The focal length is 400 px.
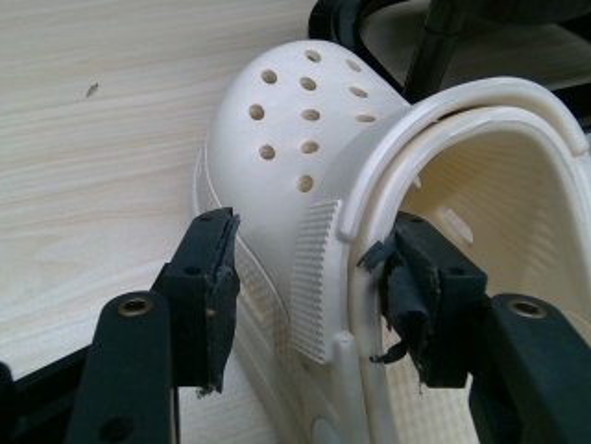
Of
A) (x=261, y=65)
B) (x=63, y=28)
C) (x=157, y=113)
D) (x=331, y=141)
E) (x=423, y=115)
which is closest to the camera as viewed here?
(x=423, y=115)

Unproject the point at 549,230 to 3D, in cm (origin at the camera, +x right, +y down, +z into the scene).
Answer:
(7.7, 0.3, 12.6)

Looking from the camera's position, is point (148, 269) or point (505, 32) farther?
point (505, 32)

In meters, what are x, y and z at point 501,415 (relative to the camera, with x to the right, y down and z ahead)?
(0.033, 0.031, 0.066)

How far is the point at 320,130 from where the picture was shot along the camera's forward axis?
160 millimetres

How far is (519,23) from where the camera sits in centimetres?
16.1

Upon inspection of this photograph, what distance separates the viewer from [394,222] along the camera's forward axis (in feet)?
0.305

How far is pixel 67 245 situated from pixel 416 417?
0.172 meters

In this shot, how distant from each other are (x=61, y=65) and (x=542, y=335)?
0.331m

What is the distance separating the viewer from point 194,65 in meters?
0.290

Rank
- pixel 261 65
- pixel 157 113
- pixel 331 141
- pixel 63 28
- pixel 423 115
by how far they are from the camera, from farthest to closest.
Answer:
1. pixel 63 28
2. pixel 157 113
3. pixel 261 65
4. pixel 331 141
5. pixel 423 115

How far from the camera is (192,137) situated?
242mm

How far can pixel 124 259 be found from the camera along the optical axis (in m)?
0.188

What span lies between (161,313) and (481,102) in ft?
0.284

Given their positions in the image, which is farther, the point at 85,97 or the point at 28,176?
the point at 85,97

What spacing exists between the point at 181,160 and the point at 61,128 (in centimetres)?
8.3

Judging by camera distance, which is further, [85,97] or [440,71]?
[85,97]

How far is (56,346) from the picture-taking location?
0.525ft

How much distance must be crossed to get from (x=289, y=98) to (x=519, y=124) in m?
0.093

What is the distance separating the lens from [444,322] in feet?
0.243

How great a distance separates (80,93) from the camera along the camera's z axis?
0.865 ft

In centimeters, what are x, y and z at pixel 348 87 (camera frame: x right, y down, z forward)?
(2.2, -5.8, 17.5)
